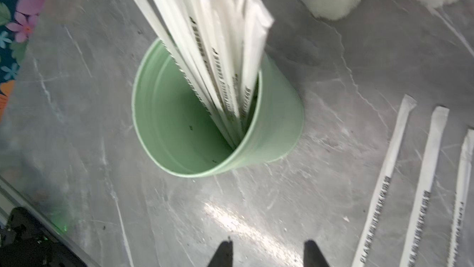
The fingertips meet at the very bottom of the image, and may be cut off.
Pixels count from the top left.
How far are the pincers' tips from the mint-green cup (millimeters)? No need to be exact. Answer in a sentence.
That's about 136mm.
